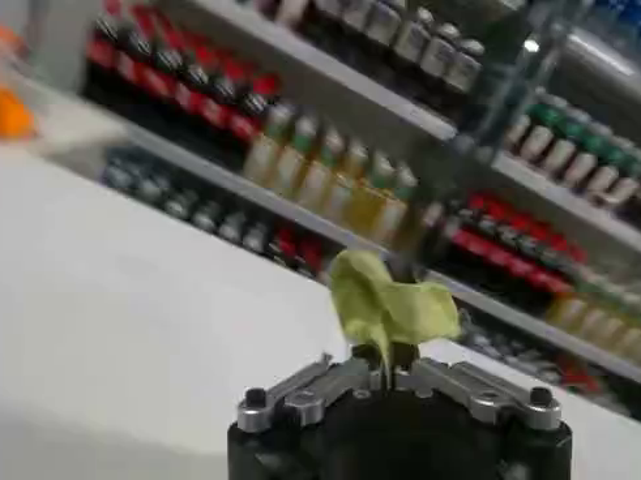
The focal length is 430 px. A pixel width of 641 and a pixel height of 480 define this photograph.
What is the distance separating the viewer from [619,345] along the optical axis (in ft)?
4.033

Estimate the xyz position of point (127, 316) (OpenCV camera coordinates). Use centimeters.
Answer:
(-17.3, 6.9, 40.3)

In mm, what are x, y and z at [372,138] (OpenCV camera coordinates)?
(167, -317, 1350)

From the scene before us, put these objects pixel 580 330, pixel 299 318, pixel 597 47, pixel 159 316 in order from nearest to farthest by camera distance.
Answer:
pixel 159 316 < pixel 299 318 < pixel 597 47 < pixel 580 330

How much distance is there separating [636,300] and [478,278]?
0.509 meters

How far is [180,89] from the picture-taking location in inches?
41.53

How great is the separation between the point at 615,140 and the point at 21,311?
51.63 inches

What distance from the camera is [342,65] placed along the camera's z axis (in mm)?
1014

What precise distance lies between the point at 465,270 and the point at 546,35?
2.023ft

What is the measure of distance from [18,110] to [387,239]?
810 millimetres

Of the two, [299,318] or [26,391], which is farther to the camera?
[299,318]

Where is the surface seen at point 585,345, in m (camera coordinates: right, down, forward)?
(0.796, 0.316, 1.218)

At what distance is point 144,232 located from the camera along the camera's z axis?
541 millimetres

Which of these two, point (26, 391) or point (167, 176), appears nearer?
point (26, 391)

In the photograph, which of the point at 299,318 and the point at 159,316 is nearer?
the point at 159,316

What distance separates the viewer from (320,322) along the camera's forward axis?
0.546m

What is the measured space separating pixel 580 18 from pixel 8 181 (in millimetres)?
1063

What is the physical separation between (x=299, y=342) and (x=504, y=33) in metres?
0.964

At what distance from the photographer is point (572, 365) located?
136.7 cm

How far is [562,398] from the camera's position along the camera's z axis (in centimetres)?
67.8

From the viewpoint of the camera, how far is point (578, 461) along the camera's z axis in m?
0.530

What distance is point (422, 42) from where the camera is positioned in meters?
1.041

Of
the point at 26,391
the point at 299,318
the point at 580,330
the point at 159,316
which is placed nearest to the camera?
the point at 26,391
